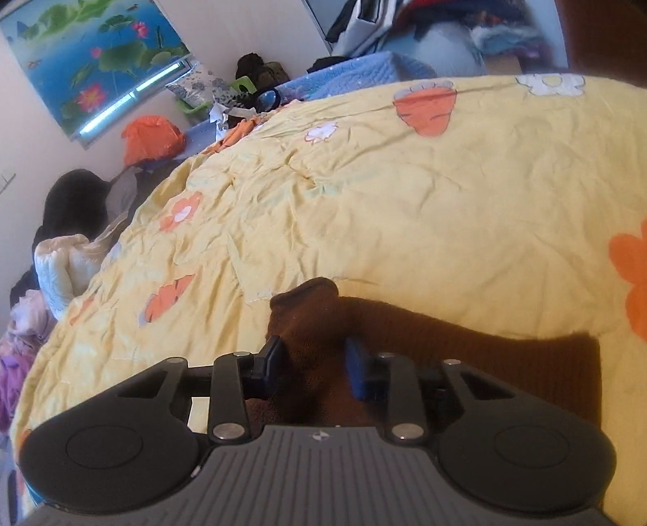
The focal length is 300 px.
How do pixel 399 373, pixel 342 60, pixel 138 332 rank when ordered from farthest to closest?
pixel 342 60, pixel 138 332, pixel 399 373

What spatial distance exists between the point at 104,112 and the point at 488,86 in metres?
2.262

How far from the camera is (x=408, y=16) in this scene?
1162 mm

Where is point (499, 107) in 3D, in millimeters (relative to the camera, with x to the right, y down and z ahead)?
(202, -179, 274)

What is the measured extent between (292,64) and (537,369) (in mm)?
2808

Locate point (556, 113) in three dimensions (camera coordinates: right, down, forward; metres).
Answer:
(0.248, -0.160, 0.222)

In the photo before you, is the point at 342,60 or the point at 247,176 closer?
the point at 247,176

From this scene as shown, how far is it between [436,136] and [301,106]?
39.3 cm

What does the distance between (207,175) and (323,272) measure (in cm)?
39.8

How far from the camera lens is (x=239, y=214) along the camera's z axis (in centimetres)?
34.5

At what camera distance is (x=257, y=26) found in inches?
78.27

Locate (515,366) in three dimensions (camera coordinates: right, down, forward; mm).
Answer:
(78, 41, 100)

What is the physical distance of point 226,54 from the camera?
2155 mm

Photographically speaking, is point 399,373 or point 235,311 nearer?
point 399,373

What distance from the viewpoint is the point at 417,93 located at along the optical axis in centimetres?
38.6

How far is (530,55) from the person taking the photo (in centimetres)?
109.4

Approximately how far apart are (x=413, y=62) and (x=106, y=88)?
6.770 ft

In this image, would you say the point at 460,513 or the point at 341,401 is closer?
the point at 460,513

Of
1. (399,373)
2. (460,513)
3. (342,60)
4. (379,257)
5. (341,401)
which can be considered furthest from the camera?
(342,60)

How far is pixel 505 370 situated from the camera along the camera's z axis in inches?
3.98

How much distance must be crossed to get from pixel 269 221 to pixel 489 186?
209 millimetres

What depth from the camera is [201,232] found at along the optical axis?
1.212ft

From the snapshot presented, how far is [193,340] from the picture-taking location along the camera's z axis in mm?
238
